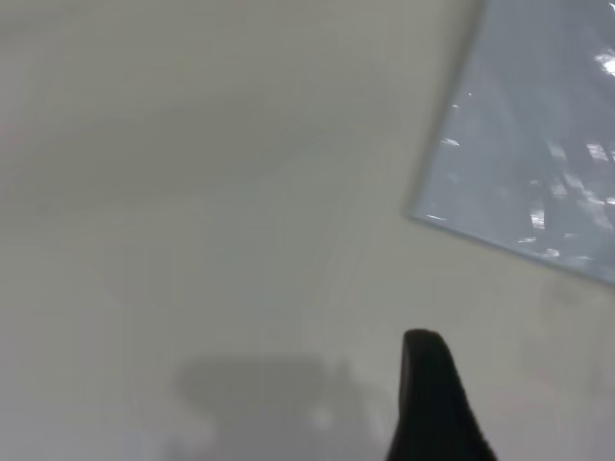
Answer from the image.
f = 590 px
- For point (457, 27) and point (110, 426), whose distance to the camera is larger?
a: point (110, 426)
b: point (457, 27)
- b
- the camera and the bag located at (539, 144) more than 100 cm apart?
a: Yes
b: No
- b
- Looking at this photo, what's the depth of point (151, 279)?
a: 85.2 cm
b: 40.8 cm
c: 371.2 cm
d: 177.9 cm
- b
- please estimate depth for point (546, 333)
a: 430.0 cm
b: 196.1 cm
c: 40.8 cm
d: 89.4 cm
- c
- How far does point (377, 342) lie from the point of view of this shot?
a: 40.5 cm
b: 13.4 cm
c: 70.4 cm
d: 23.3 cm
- a
